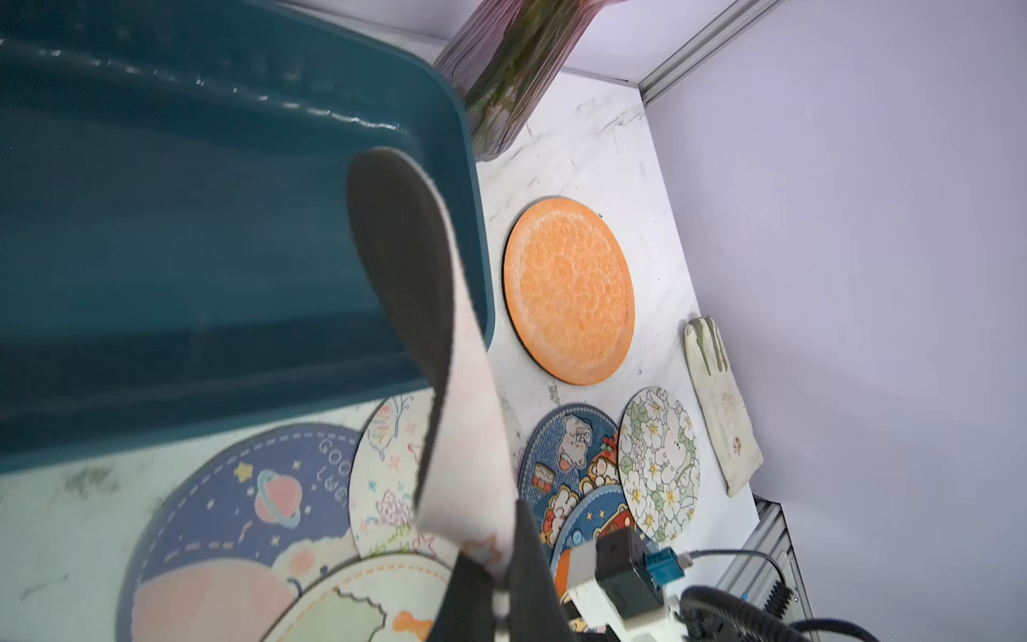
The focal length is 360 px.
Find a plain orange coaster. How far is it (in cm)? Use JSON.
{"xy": [568, 288], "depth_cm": 43.0}
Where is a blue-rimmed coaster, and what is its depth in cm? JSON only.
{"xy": [568, 464], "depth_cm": 39.3}
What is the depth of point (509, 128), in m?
0.348
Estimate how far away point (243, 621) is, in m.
0.230
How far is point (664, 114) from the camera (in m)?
0.628
